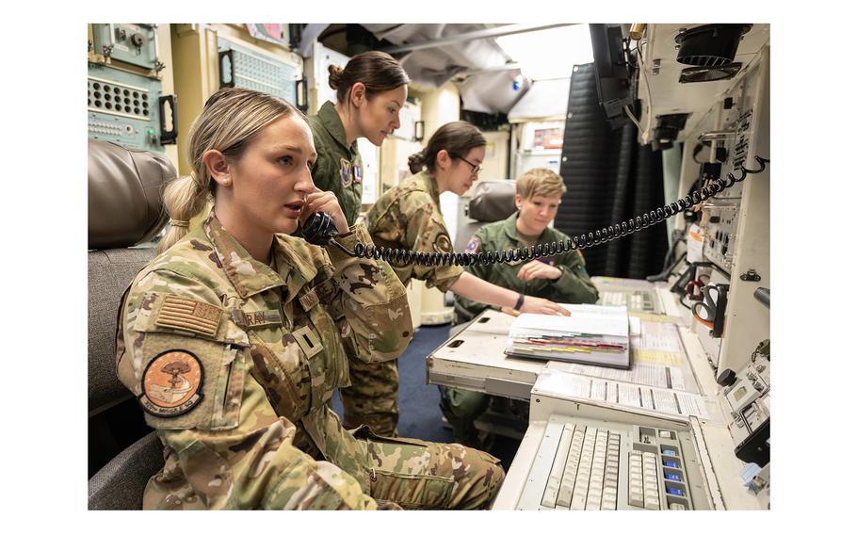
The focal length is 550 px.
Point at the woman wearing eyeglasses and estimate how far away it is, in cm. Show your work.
Pixel: (430, 234)
Edges: (394, 431), (447, 123)
Apparent size = √((447 − 394)² + (431 − 123)²) = 313 px
Real size ≈ 100.4 cm
Depth = focal length × real size / apparent size = 550 × 100.4 / 313 = 176.4 cm
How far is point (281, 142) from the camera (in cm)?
102.9
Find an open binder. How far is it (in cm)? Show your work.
Pixel: (574, 336)
Edges: (509, 336), (628, 336)
Apparent size = 628 − 509 = 119 px
Real size ≈ 31.7 cm
Depth = focal length × real size / apparent size = 550 × 31.7 / 119 = 146.5 cm
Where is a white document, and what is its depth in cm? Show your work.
Pixel: (622, 394)
Edges: (536, 380), (707, 409)
Apparent size = √((707 − 536)² + (409 − 380)²) = 173 px
Real size ≈ 37.9 cm
Depth = focal length × real size / apparent size = 550 × 37.9 / 173 = 120.5 cm
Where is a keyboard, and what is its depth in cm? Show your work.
Pixel: (612, 468)
Edges: (531, 466), (699, 470)
Apparent size = √((699 − 531)² + (470 − 466)²) = 168 px
Real size ≈ 29.8 cm
Depth = focal length × real size / apparent size = 550 × 29.8 / 168 = 97.6 cm
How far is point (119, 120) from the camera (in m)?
1.911
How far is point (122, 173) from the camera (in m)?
1.192
